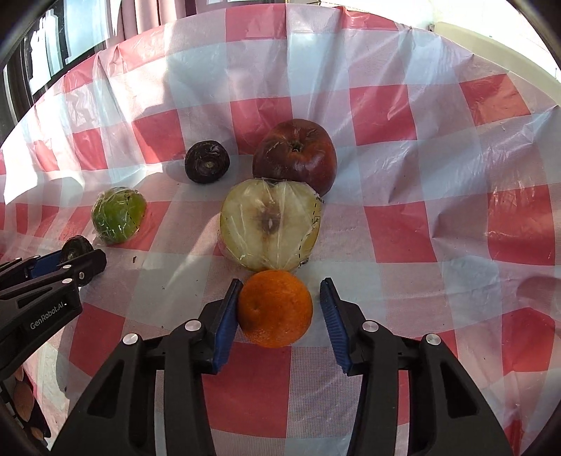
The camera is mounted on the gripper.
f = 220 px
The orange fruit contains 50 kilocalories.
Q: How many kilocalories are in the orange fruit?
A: The orange fruit contains 50 kilocalories.
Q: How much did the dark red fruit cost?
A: Can't tell from the photo.
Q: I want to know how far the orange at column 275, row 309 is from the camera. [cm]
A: 8.7
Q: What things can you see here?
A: Orange fruit, dark red apple, pale yellow-green round item, green round item, small black round items, checked cloth, black gripper parts
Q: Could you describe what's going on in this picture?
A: Several round, fruit-like items sit on a surface covered with a shiny, wrinkled checked cloth. Black gripper fingers reach in from the bottom on either side of one of them, and more black machinery shows at the left edge.
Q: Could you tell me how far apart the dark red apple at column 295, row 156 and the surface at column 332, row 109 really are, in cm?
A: 6.9
